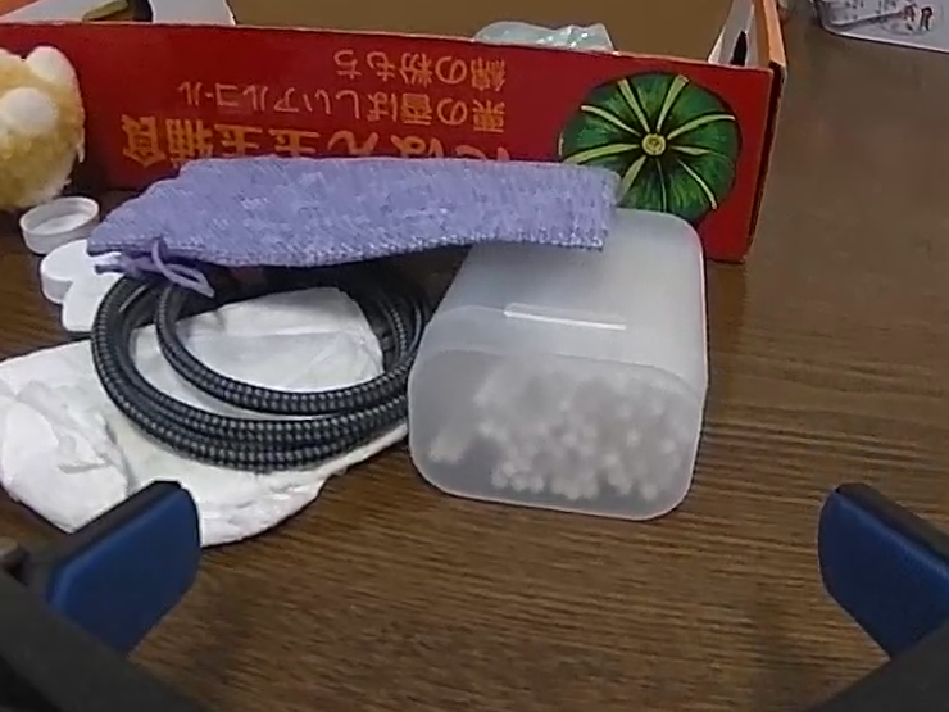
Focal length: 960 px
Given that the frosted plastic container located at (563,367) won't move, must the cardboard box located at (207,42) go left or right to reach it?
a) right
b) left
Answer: a
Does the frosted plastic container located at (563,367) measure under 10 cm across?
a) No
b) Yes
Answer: b
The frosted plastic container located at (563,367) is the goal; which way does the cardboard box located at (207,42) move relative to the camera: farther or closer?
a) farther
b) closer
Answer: b
